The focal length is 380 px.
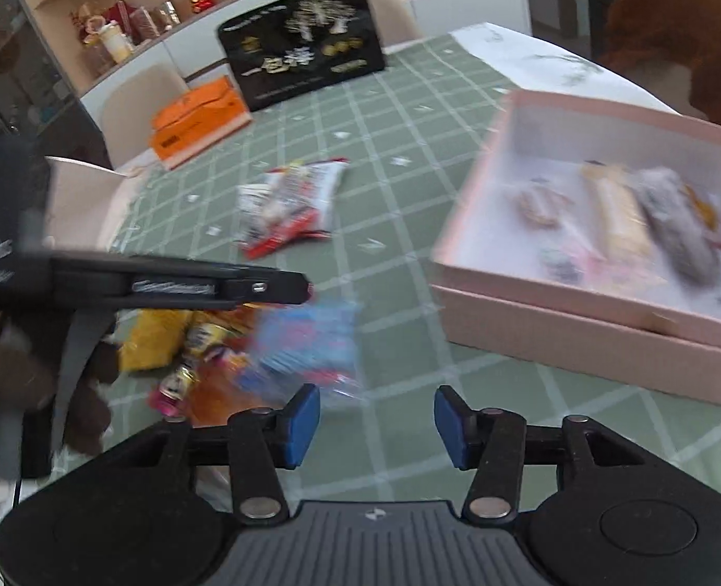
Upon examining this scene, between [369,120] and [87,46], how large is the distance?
142.2 centimetres

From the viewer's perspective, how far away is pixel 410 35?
0.755 m

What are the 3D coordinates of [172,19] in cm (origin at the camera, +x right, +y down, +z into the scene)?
(-72.1, -103.8, 107.5)

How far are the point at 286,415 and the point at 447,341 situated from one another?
14.5 centimetres

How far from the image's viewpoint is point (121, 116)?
1080 millimetres

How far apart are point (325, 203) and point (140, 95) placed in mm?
1205

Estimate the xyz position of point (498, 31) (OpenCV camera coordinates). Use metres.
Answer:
(0.223, -0.434, 0.507)

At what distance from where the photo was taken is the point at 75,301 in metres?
0.124

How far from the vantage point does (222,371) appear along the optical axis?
24.0 cm

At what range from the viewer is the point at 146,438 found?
7.5 centimetres

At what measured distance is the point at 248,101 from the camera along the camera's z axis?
556 millimetres

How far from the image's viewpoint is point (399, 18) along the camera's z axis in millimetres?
734

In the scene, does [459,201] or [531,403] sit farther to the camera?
[459,201]

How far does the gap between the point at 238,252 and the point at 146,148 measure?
3.660 feet

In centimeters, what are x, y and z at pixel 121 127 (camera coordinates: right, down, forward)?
(-84.6, -58.4, 109.3)

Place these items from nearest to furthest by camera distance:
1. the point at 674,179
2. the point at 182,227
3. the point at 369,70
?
the point at 674,179 < the point at 182,227 < the point at 369,70

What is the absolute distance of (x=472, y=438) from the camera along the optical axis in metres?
0.089

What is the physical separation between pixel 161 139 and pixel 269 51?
210 millimetres

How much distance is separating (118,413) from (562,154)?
0.429 m

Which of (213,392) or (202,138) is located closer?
(213,392)

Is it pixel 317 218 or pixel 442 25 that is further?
pixel 442 25

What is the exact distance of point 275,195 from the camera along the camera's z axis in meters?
0.320

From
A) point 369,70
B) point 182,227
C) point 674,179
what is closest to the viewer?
point 674,179
